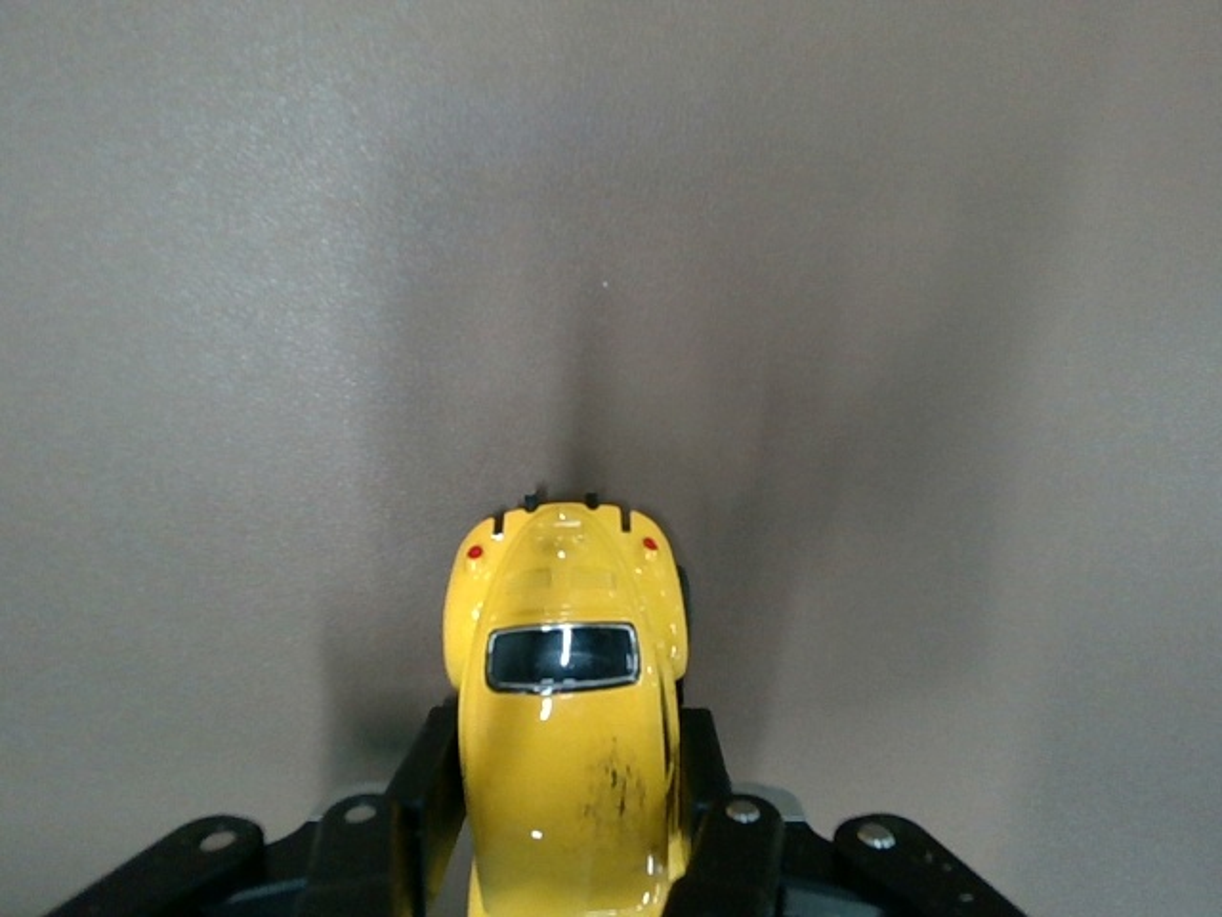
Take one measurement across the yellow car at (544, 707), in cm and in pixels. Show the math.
Real size ≈ 3.7 cm
Endpoints: (459, 707), (676, 707)
Size in the image = 676 − 459 = 217 px
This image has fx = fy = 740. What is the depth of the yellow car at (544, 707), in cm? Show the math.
Depth = focal length × real size / size in the image = 740 × 3.7 / 217 = 12.6 cm
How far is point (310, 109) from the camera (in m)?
0.130
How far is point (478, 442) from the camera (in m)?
0.146
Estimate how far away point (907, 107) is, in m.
0.143
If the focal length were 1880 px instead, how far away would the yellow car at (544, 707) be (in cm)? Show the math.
Depth = focal length × real size / size in the image = 1880 × 3.7 / 217 = 32.1 cm
